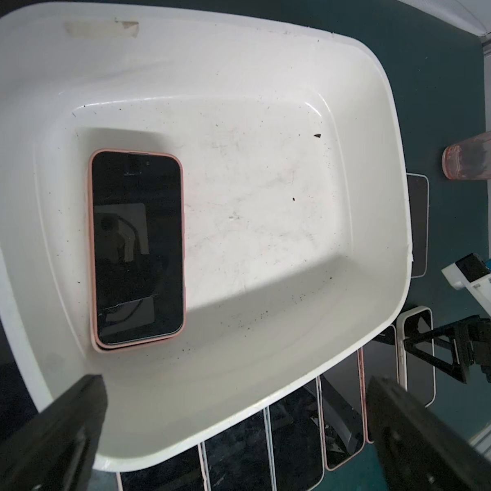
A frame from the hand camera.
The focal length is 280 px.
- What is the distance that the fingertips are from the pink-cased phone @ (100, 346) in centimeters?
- I'd put it at 17.7 cm.
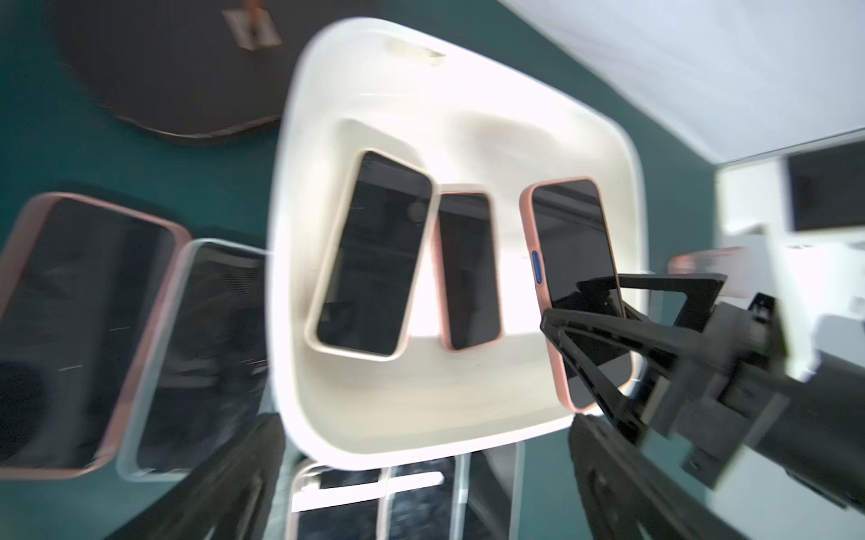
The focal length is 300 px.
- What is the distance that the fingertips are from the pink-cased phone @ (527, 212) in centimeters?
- I'd put it at 16.6 cm.
